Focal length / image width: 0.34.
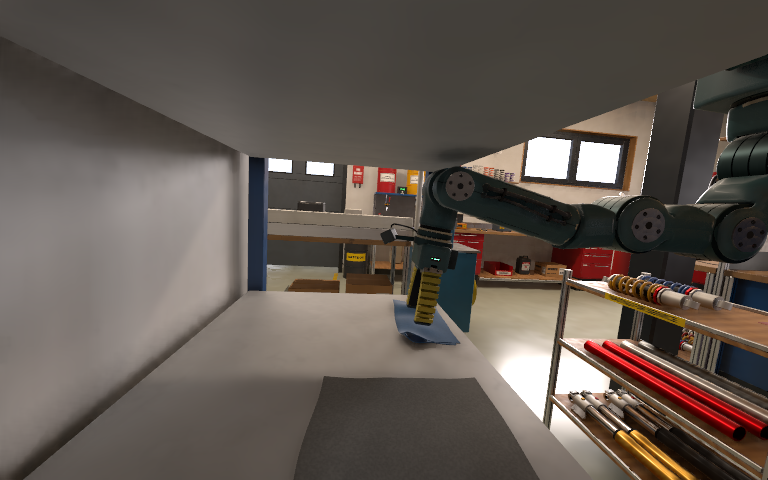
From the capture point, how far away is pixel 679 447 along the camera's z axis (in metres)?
1.180

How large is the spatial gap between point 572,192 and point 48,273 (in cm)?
624.5

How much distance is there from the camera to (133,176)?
0.336 meters

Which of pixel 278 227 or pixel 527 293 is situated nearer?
pixel 278 227

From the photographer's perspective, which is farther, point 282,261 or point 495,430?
point 282,261

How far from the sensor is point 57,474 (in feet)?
0.704

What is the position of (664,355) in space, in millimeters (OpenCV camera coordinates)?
(1304, 537, 1317)

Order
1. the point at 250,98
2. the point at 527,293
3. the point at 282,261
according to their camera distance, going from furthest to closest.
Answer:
the point at 282,261 > the point at 527,293 > the point at 250,98

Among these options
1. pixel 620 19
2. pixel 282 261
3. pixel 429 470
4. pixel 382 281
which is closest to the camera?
pixel 620 19

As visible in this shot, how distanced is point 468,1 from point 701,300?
1562 mm

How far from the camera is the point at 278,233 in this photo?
6.985 ft

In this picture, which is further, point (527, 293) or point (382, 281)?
point (527, 293)

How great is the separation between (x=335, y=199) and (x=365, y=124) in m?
4.744

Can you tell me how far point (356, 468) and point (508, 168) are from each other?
213.73 inches

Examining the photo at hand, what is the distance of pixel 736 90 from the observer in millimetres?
465

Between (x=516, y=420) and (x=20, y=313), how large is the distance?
1.505 feet

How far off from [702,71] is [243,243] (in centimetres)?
76.1

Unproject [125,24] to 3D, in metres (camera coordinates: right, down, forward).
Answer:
(-0.147, -0.123, 0.161)

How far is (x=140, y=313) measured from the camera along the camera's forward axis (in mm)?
359

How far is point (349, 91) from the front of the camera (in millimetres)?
235

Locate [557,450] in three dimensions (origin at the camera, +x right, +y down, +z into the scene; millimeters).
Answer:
(163, 198, 267)

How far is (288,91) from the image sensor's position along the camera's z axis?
9.60 inches

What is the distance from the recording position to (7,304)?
0.217 m
